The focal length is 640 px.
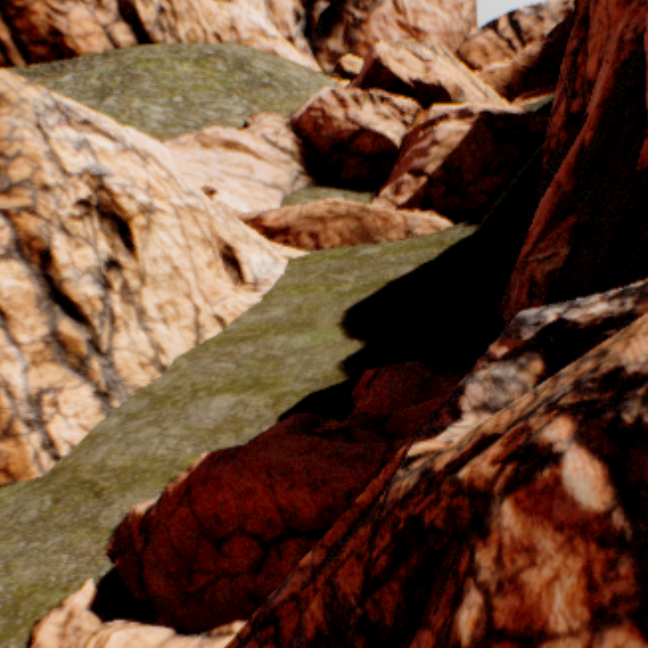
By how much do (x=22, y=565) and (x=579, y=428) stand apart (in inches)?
398

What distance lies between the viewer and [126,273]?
1611 centimetres

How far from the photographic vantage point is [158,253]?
55.6ft

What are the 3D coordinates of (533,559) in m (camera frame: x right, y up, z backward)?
(0.69, -0.78, -1.93)

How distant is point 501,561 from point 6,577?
9.89 meters

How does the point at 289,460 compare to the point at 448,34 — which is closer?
the point at 289,460

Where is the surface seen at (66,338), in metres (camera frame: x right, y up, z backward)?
(-5.06, -0.47, -14.31)

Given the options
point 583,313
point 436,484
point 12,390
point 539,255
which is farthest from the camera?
point 12,390

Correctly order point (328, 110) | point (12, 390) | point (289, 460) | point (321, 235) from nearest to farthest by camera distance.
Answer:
1. point (289, 460)
2. point (12, 390)
3. point (321, 235)
4. point (328, 110)

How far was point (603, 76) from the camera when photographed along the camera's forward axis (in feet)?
42.5

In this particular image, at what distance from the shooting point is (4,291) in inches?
551

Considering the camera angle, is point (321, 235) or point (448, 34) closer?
point (321, 235)

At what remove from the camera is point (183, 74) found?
4854 cm

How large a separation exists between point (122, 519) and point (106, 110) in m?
34.4

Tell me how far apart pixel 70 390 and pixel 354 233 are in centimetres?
1221

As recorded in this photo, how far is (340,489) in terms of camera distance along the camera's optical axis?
7913mm

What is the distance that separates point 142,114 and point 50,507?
32328 mm

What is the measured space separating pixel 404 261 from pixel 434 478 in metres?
18.0

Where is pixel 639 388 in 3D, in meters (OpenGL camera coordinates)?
(1.13, -0.23, -2.12)

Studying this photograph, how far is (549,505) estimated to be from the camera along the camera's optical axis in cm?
203

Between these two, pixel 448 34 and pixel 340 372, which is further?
pixel 448 34

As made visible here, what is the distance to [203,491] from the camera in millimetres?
9096

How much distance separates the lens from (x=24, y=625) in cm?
883
